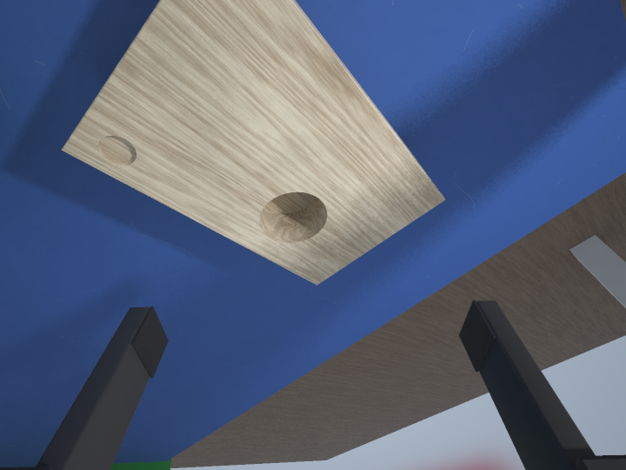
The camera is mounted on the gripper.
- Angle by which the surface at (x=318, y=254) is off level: 0 degrees
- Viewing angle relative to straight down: 47 degrees
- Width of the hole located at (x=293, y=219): 2 inches
